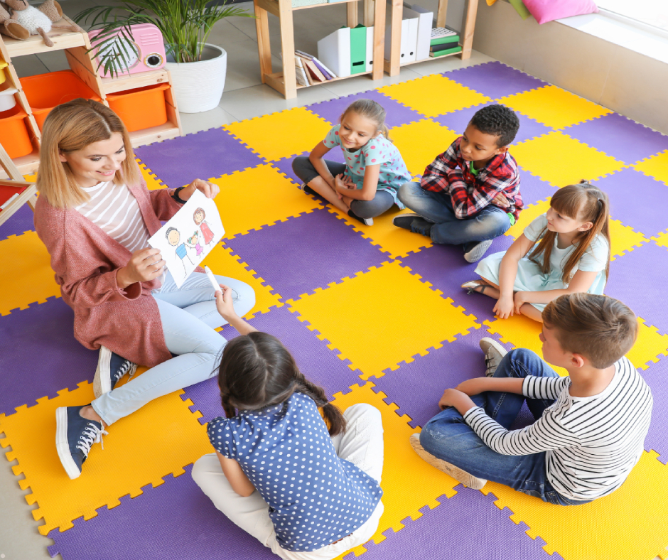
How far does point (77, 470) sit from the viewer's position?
221 centimetres

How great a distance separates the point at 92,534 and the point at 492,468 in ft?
4.97

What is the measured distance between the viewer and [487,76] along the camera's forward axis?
17.7 ft

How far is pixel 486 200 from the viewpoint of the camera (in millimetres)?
3230

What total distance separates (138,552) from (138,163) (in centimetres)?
286

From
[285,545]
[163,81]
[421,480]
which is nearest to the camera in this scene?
[285,545]

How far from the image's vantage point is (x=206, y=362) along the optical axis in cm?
250

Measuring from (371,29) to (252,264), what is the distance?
9.63 feet

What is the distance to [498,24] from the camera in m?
5.61

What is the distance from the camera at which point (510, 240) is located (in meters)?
3.47

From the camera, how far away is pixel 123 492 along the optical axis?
2.20 metres

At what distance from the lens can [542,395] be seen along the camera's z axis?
2.21 meters

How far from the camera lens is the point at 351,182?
3.65m

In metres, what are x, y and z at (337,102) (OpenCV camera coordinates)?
(0.03, -1.56, 4.92)

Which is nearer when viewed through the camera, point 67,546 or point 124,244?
point 67,546

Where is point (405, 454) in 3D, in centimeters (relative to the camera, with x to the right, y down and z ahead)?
(30, 73, 233)

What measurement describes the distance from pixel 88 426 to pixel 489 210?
7.84 feet

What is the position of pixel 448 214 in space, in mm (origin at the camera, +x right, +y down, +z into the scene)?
(708, -405, 3449)

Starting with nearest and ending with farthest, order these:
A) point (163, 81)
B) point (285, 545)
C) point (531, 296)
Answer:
point (285, 545)
point (531, 296)
point (163, 81)

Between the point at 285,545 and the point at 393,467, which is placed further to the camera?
the point at 393,467

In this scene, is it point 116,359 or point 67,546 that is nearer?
point 67,546

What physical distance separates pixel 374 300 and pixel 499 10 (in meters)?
4.01

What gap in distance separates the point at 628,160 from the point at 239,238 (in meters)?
2.98
